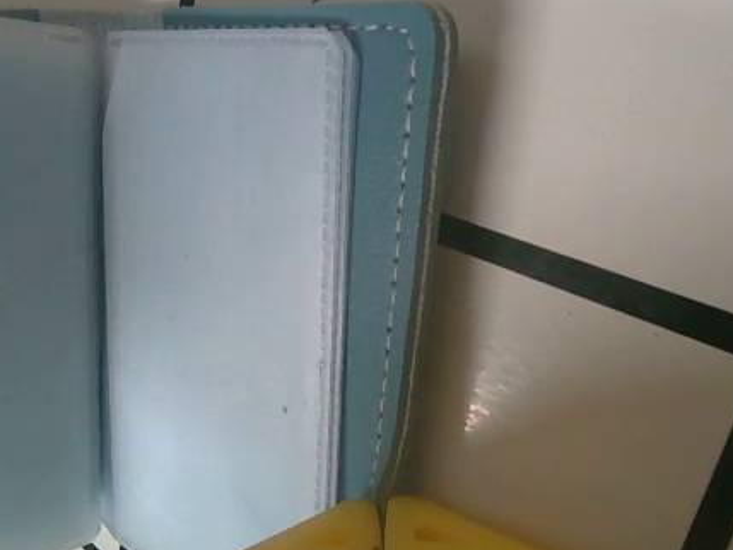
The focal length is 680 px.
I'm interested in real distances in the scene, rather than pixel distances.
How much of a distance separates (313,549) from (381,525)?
0.010 m

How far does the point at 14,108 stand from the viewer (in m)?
0.099

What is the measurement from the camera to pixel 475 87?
0.082 metres

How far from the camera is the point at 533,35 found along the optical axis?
7.7cm

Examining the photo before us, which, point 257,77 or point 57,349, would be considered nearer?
point 257,77

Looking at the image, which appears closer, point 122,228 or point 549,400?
point 549,400

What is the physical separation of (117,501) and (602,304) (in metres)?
0.094

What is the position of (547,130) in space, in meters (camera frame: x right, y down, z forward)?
(0.021, -0.016, 0.077)

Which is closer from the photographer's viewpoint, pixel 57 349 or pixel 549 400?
pixel 549 400

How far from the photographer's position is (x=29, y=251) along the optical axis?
105mm

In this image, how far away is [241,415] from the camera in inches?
3.79

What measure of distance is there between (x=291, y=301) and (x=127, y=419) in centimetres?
4.7

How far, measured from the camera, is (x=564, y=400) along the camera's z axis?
3.13 inches

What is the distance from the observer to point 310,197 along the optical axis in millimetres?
83

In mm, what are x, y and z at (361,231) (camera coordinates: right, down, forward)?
(-1, -5, 81)

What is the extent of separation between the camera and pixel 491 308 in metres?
0.084

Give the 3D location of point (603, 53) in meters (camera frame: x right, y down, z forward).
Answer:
(0.026, -0.024, 0.073)

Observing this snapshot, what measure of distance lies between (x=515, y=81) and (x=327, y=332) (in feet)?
0.124

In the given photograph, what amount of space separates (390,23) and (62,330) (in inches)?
2.91

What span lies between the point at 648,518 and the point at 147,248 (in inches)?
3.09

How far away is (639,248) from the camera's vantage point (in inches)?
2.85
